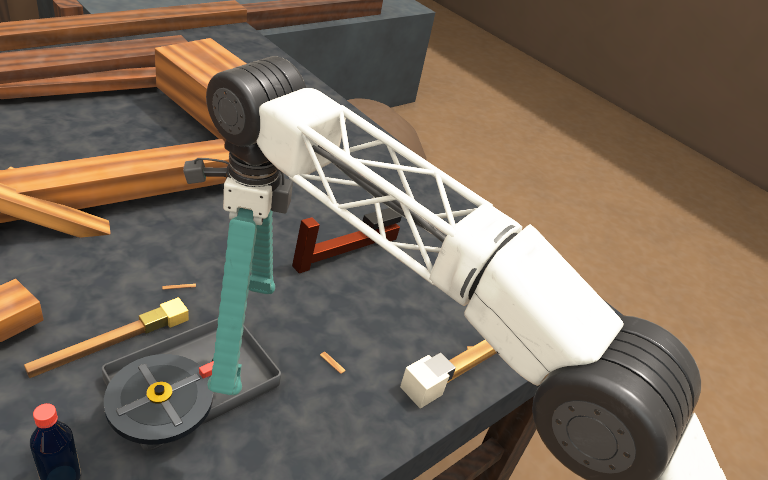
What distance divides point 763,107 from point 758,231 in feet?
2.510

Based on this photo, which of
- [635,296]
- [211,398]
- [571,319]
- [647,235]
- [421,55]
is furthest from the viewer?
[421,55]

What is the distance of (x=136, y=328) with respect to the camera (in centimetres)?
122.1

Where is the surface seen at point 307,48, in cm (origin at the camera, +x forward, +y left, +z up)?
(313.5, 37.0, 92.5)

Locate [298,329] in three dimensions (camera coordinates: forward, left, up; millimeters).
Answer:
(1316, 174, -182)

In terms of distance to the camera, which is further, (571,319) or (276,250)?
(276,250)

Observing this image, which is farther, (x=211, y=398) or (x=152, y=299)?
(x=152, y=299)

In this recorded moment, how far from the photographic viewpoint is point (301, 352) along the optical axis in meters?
1.272

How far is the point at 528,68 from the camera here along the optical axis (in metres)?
4.608

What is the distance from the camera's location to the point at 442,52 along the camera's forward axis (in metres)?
4.557

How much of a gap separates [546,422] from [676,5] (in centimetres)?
396.1

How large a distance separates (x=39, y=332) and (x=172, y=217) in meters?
0.411

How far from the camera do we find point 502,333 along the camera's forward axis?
626 millimetres

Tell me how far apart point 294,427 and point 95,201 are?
27.49 inches

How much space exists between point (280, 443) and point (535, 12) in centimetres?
424.2

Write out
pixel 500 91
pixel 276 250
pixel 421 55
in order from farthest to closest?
pixel 500 91 → pixel 421 55 → pixel 276 250

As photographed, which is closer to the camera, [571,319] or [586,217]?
[571,319]

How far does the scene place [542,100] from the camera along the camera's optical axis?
13.896 ft

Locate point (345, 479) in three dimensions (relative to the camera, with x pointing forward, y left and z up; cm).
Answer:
(108.2, 6.4, -39.9)

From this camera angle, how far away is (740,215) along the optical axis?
3542mm

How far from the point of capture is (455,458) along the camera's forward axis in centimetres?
205.5

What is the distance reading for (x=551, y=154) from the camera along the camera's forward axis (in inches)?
145.53

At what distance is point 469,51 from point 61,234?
12.320ft
